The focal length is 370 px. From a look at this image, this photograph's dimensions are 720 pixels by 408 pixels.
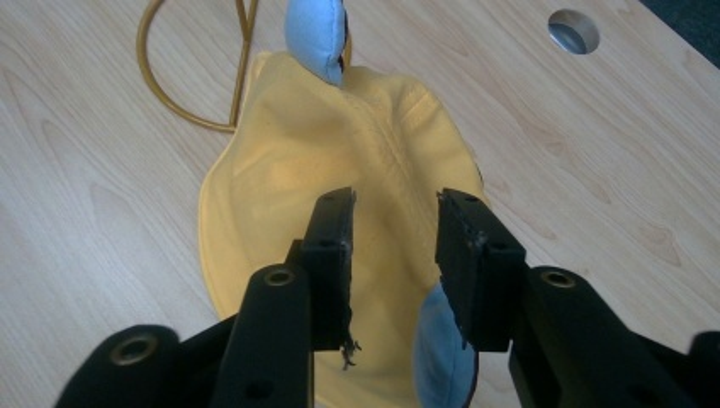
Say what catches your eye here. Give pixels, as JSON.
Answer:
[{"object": "yellow hat", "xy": [340, 170]}]

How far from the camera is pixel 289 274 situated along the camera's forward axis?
7.2 centimetres

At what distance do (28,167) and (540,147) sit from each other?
0.365m

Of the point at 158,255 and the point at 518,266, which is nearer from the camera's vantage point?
the point at 518,266

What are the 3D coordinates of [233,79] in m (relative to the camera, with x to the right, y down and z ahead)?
(-0.095, -0.093, 0.277)

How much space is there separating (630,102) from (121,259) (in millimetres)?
411

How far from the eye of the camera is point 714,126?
0.318 metres

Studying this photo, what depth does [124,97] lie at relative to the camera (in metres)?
0.262

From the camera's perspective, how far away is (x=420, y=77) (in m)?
0.298

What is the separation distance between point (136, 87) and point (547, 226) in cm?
31.7

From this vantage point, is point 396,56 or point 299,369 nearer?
point 299,369

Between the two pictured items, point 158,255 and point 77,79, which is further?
point 77,79

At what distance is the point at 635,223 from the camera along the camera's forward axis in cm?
28.2

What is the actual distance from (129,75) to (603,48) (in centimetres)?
39.5

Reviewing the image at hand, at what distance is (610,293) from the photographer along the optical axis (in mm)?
264

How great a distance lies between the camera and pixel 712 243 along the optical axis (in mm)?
285

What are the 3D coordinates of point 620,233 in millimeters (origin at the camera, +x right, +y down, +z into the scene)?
(198, 23, 278)

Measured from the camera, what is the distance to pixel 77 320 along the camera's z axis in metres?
0.217
